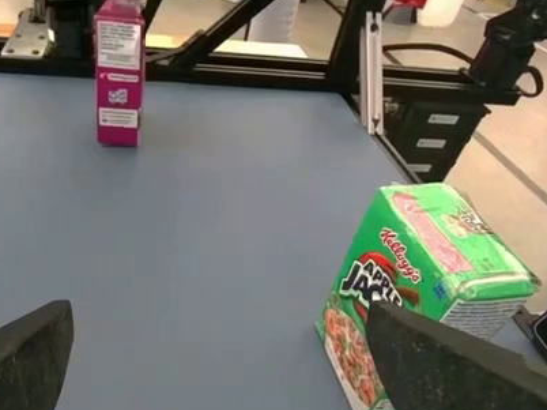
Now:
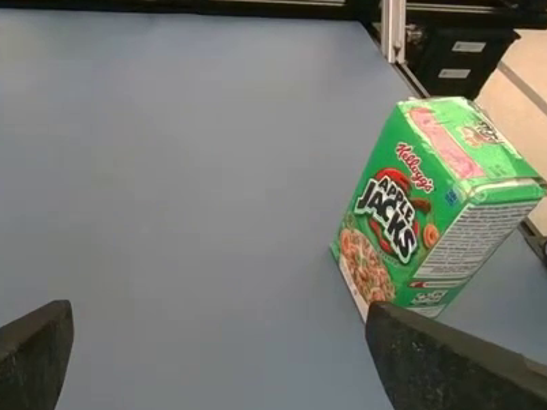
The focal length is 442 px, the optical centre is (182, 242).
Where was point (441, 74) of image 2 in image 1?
[419, 143]
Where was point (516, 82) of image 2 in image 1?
[489, 148]
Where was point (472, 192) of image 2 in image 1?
[462, 288]
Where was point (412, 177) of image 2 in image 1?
[398, 265]
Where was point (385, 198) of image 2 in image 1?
[371, 282]
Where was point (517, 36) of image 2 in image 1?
[488, 110]
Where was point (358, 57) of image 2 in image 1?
[338, 129]
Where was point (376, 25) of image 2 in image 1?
[355, 97]
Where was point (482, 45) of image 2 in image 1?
[456, 118]
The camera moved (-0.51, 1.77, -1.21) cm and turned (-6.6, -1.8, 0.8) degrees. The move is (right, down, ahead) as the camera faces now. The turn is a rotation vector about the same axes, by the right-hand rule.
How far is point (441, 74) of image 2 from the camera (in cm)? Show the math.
Same point in image 1: (419, 143)
Lens distortion: small
With the camera's turn undone = (419, 143) rotated by (6.6, 1.8, -0.8) degrees = (444, 82)
Disparity in y = 82 - 74 = 8 px, too small to triangulate
Depth by eye ~ 64.8 cm
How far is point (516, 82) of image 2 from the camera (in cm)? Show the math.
Same point in image 1: (489, 148)
Lens distortion: too large to triangulate
Depth by eye ~ 235.6 cm
